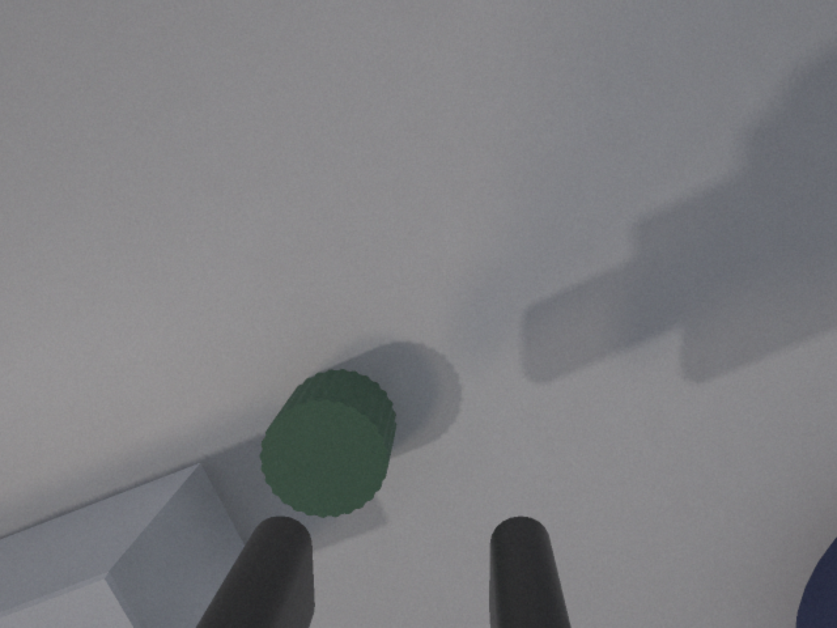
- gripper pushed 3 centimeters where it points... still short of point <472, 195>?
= yes
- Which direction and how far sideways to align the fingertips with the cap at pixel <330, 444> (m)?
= 0.020 to the left
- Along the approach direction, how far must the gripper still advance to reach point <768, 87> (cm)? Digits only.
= 6.4
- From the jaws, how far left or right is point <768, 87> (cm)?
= 8.3 to the right
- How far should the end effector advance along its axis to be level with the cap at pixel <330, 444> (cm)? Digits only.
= 4.2
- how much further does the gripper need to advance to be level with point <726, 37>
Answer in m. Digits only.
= 0.064
